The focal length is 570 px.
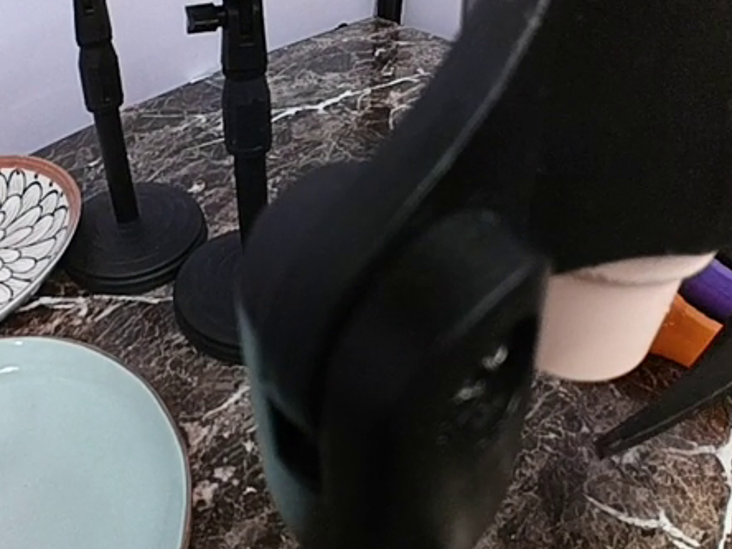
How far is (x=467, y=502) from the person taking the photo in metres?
0.05

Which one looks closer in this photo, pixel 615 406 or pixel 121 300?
pixel 615 406

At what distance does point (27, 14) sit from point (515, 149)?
0.54 metres

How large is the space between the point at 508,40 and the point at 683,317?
1.063 ft

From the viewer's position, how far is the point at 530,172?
0.144 ft

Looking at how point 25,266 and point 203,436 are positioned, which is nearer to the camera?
point 203,436

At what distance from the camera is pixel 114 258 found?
0.34 meters

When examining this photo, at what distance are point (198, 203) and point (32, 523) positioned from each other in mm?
266

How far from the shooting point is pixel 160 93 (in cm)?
58.5

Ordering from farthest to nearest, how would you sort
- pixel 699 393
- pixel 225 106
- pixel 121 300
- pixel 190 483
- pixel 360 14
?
pixel 360 14 > pixel 121 300 > pixel 225 106 > pixel 190 483 > pixel 699 393

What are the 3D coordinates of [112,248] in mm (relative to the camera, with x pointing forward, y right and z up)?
(351, -168, 16)

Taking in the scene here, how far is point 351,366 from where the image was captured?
0.04m

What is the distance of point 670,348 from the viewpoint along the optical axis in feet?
1.04

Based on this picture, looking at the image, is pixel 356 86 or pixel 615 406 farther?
pixel 356 86

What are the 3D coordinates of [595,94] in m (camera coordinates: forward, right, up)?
(0.043, 0.019, 0.015)

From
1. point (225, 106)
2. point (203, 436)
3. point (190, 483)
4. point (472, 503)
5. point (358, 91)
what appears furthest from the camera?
point (358, 91)

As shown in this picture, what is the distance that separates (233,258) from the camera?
0.35 meters

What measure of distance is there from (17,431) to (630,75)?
1.029ft

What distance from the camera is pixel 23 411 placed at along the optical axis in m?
0.26

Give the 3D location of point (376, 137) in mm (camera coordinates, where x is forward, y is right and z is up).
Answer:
(506, 10, 125)

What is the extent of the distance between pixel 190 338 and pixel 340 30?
1.779 ft

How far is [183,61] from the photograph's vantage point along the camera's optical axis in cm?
58.8

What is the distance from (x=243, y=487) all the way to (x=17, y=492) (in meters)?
0.12
